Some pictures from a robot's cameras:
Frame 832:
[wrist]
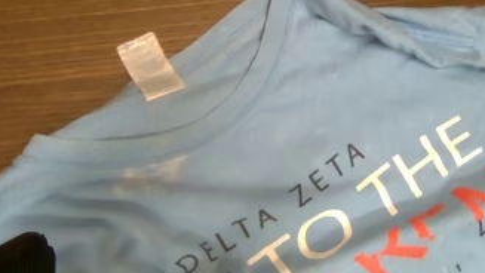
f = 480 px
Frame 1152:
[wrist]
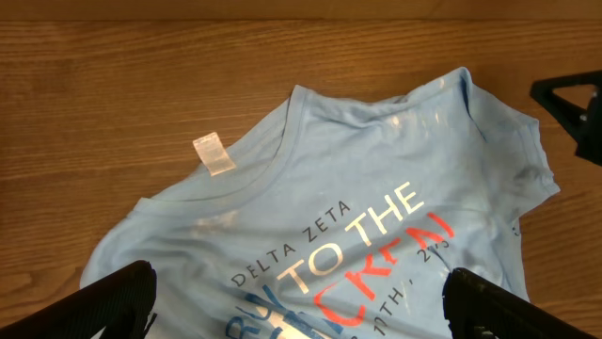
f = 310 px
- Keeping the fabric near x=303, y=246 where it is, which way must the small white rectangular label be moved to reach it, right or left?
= right
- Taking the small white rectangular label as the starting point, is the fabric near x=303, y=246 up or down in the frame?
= down
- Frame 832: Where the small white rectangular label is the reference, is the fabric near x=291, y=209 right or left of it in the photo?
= right
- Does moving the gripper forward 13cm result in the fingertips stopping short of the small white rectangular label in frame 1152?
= Yes
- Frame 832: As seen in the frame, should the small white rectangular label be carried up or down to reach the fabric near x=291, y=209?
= down
